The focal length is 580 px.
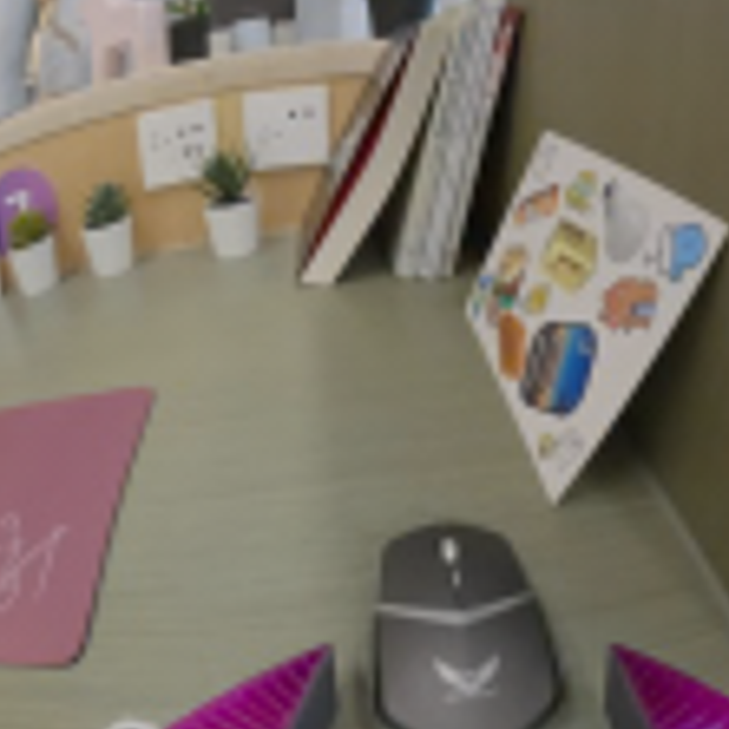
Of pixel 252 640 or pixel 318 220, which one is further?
pixel 318 220

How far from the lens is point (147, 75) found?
1.766ft

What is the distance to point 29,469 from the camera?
0.314 m

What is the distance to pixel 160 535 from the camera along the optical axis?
0.866 ft

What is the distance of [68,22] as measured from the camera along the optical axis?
0.696 metres

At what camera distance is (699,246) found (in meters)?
0.201

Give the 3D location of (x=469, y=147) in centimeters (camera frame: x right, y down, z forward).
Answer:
(7.9, -17.7, 43.8)

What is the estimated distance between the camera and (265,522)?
10.52 inches

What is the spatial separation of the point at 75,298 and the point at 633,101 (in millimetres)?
534

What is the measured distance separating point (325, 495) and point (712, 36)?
0.276 metres

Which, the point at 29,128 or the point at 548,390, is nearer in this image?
the point at 548,390

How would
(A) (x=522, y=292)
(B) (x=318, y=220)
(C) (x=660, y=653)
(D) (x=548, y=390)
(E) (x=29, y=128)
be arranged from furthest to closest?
(E) (x=29, y=128)
(B) (x=318, y=220)
(A) (x=522, y=292)
(D) (x=548, y=390)
(C) (x=660, y=653)

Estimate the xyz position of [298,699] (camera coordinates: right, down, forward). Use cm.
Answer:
(-1.8, 7.7, 11.8)

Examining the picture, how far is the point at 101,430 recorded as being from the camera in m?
0.340

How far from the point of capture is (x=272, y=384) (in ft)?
1.217

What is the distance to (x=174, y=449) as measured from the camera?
32.0cm

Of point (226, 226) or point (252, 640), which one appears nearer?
point (252, 640)

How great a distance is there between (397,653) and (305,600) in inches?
2.44

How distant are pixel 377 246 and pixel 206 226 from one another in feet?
0.681

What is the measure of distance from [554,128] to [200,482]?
12.39 inches

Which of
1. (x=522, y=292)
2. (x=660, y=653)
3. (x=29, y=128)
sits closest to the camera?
(x=660, y=653)

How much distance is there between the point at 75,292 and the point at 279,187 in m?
0.252

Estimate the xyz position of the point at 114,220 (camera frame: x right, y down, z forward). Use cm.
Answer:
(-27.9, -16.3, 57.9)
